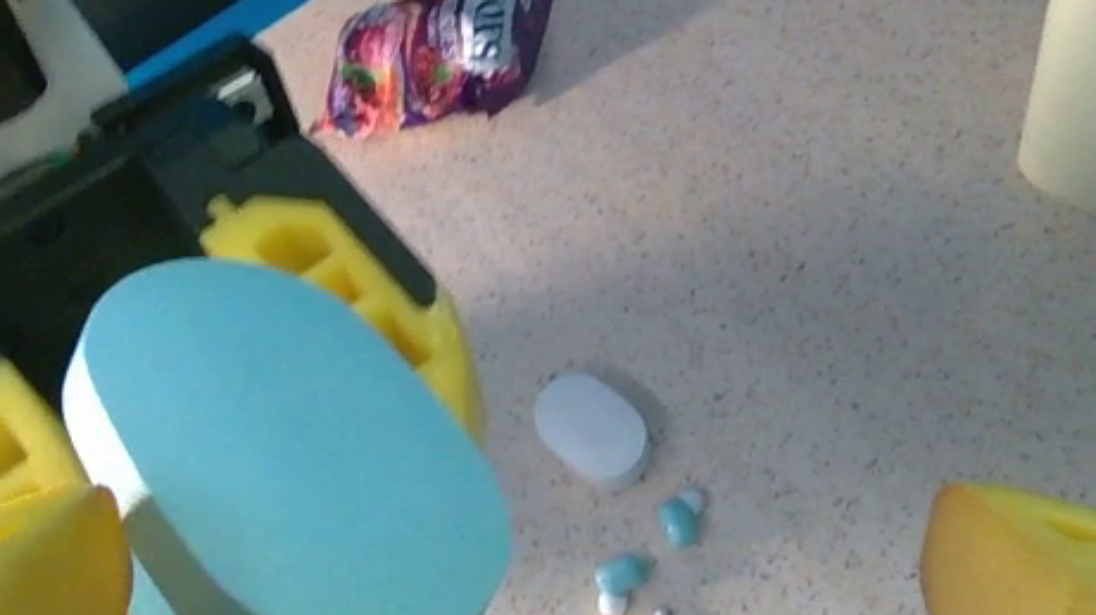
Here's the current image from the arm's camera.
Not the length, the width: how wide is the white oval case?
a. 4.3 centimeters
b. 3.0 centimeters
a. 4.3 centimeters
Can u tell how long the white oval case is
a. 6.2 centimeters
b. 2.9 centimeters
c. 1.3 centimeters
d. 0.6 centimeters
a. 6.2 centimeters
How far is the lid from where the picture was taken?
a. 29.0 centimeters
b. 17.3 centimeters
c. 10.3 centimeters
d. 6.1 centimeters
c. 10.3 centimeters
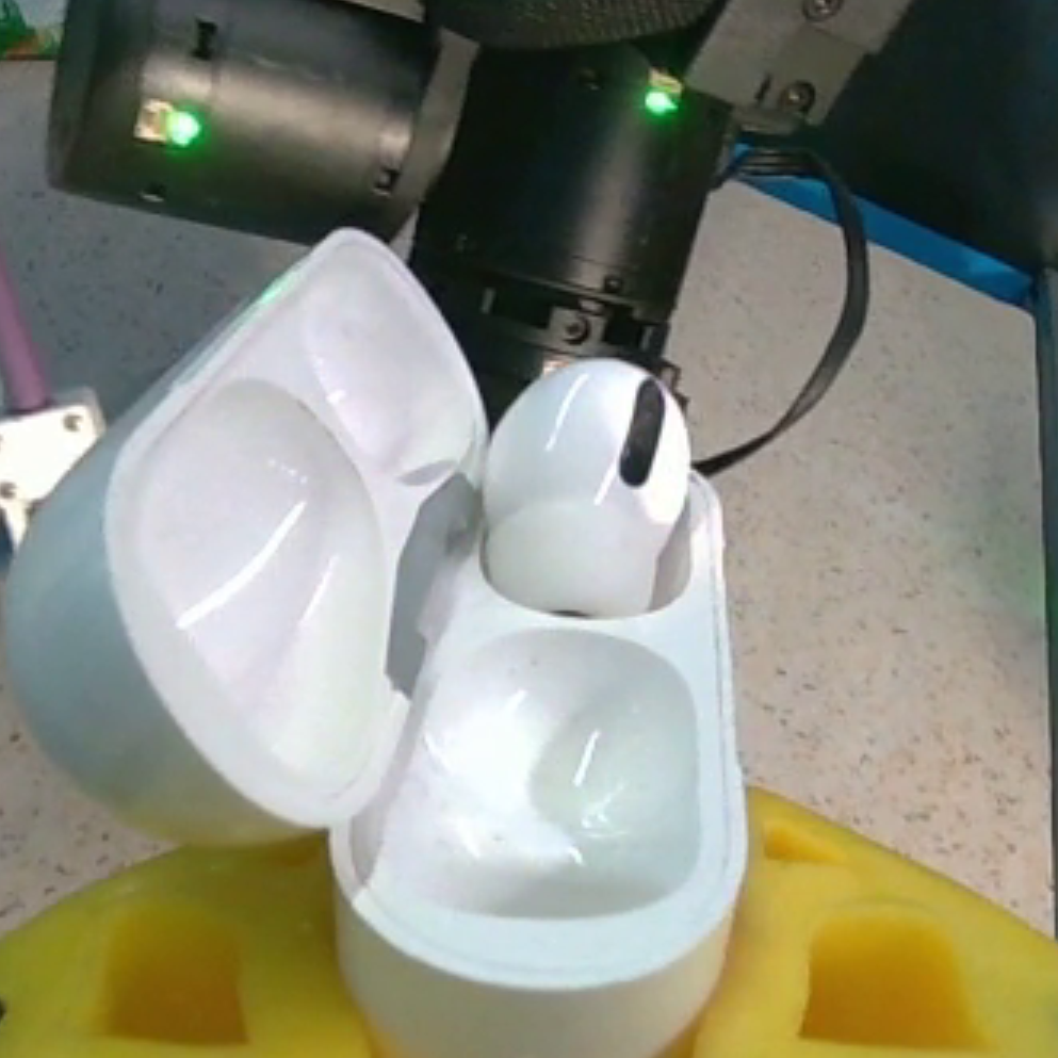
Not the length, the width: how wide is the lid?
2.0 centimeters
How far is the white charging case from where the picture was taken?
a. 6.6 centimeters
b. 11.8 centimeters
a. 6.6 centimeters
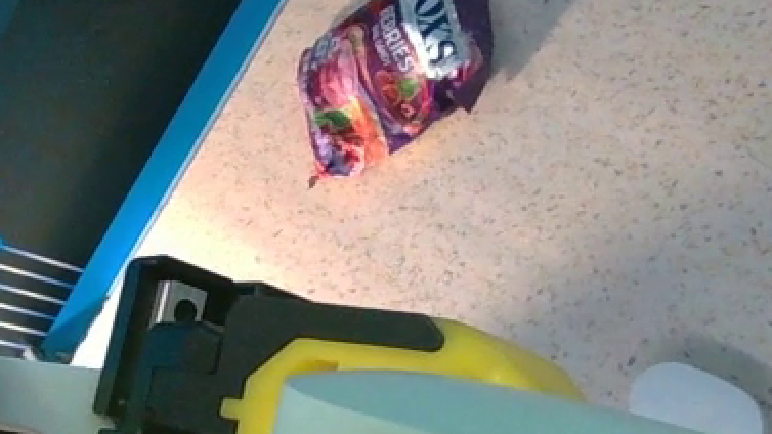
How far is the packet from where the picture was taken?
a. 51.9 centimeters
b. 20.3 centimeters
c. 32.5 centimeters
a. 51.9 centimeters
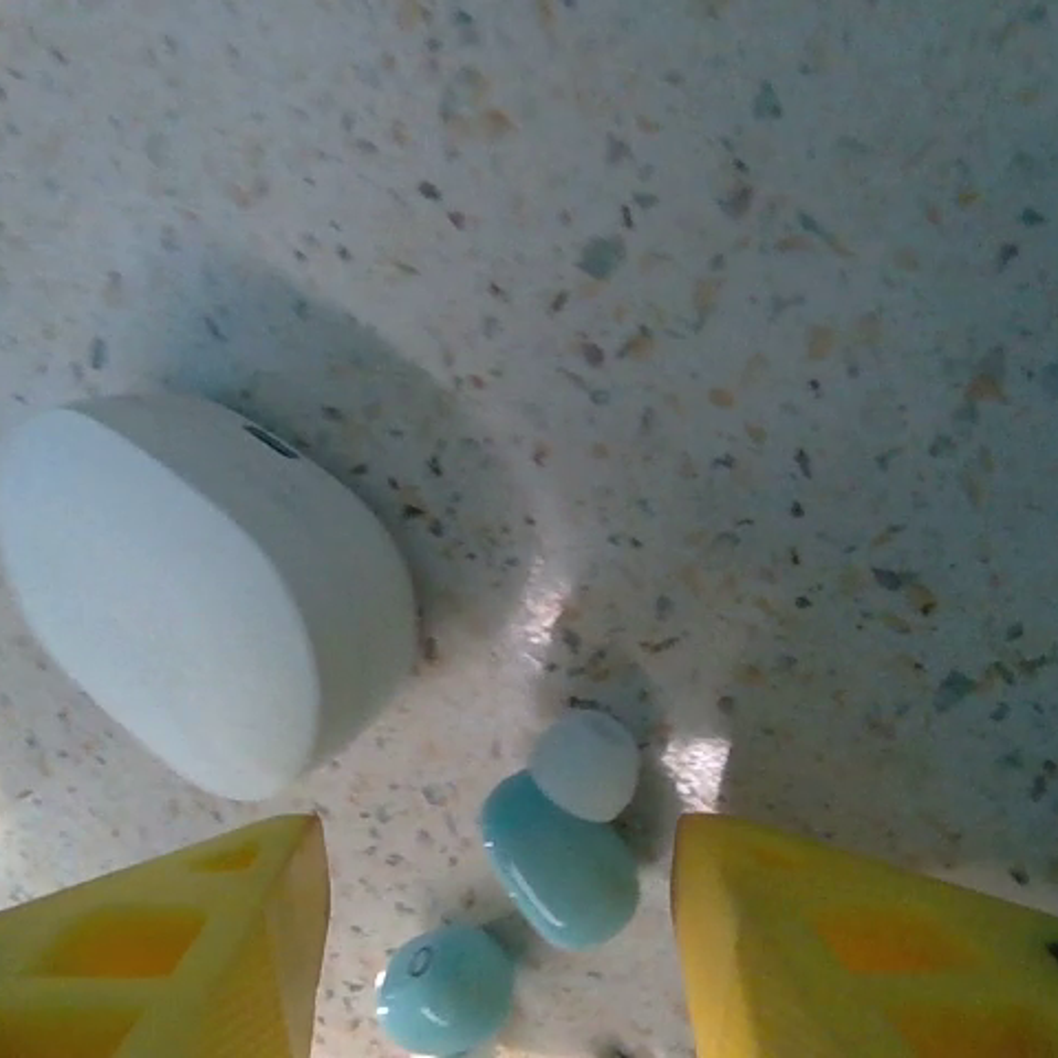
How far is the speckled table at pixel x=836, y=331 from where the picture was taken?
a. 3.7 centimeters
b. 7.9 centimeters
b. 7.9 centimeters
